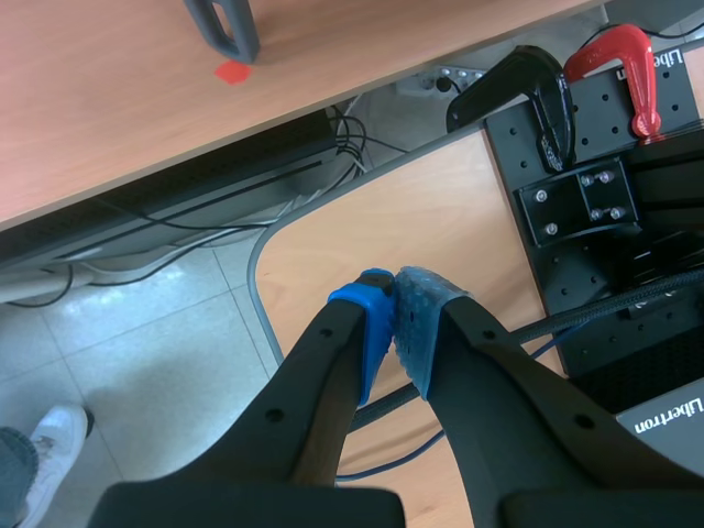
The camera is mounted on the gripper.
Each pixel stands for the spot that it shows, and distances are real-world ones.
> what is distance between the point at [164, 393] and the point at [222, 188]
about 75.1 centimeters
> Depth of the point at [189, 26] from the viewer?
about 35.9 centimeters
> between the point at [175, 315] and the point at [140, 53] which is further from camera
the point at [175, 315]
